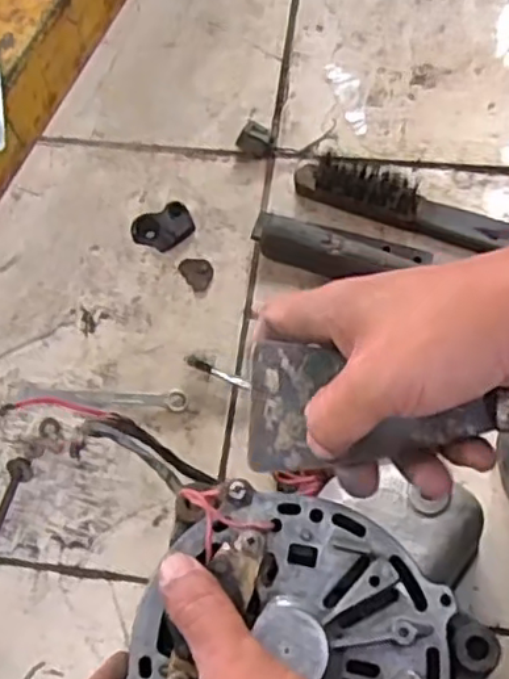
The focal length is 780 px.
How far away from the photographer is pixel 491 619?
0.566 metres

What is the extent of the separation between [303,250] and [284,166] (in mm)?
136

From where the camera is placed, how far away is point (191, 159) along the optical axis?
753 mm

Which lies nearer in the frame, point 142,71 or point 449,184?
point 449,184

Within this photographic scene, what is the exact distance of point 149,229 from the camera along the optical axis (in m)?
0.714

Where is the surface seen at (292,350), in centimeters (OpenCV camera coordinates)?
(1.7, 0.5, 35.7)

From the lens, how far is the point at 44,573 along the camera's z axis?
0.589 meters

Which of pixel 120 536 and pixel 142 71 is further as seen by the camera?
pixel 142 71

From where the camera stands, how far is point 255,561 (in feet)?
1.143

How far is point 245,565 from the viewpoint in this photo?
0.349 meters

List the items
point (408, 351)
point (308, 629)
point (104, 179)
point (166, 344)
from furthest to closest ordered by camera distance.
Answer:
1. point (104, 179)
2. point (166, 344)
3. point (308, 629)
4. point (408, 351)

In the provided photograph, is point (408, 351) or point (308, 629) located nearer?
point (408, 351)

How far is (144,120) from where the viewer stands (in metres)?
0.774

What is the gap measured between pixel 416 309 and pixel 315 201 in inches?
17.34

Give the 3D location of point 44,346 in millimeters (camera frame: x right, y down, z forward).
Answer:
(-182, 6, 672)

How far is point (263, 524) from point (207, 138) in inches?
19.62

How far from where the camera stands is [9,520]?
1.988ft

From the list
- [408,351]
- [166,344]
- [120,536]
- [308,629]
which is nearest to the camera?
[408,351]

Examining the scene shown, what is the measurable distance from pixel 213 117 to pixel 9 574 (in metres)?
0.462

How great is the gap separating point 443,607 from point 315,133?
52.6 cm

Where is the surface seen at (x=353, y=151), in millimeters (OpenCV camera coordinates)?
(94, -180, 746)

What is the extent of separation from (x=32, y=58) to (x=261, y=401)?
0.389 meters

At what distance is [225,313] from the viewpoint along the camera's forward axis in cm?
67.9
